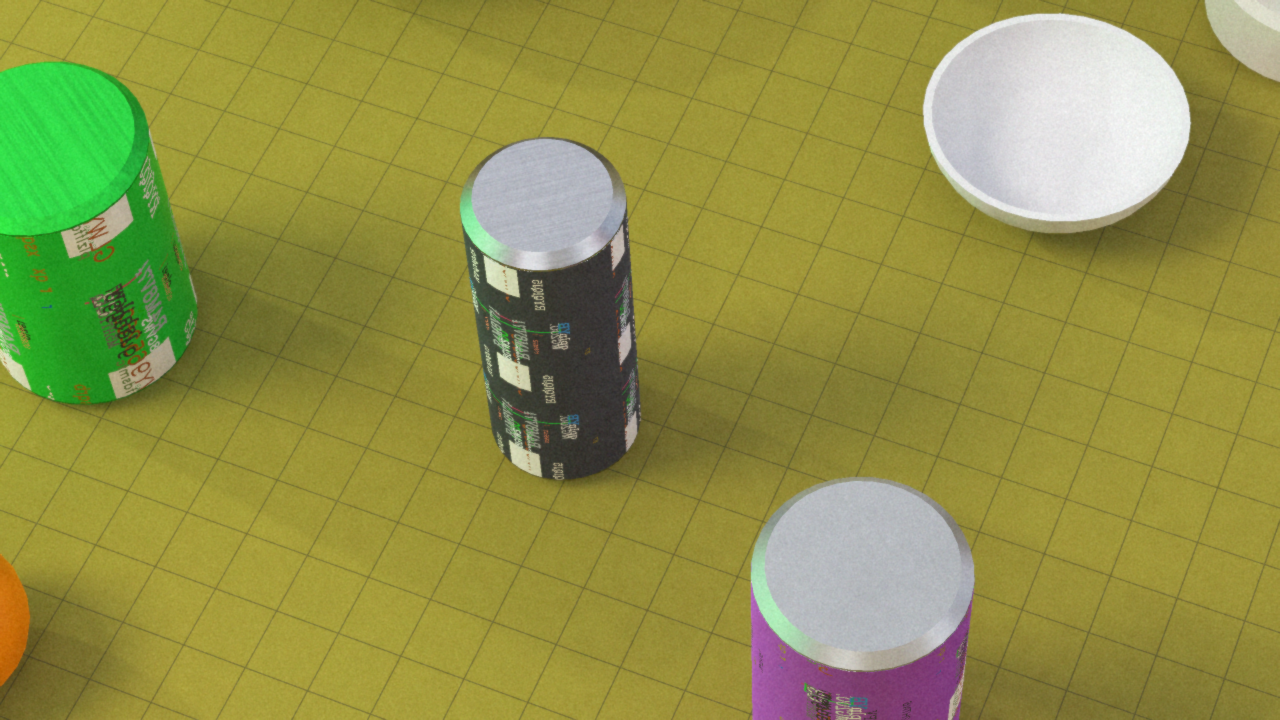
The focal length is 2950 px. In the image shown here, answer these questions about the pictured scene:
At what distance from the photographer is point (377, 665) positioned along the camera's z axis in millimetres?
996

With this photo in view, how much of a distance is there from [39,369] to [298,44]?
18.5 centimetres

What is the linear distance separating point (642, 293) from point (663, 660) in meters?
0.151

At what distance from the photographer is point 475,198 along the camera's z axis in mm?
936

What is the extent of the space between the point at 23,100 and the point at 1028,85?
374 mm

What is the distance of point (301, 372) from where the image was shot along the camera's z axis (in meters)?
1.063

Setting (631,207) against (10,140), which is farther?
(631,207)

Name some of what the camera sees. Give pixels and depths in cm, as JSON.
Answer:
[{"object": "can", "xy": [85, 240], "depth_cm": 97.9}]

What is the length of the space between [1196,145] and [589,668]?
31.2 cm

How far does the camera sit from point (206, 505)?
103.3cm

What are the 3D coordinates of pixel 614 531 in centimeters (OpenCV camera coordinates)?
(-0.9, 5.9, 102.1)

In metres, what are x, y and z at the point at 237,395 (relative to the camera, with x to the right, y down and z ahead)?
(-0.144, 0.013, 1.059)

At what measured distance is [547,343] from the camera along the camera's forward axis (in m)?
0.958

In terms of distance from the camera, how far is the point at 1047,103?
1113mm

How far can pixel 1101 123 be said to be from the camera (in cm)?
110.7

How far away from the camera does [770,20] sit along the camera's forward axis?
1.148 m

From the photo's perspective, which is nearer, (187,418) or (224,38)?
(187,418)

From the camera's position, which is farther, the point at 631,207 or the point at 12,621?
the point at 631,207
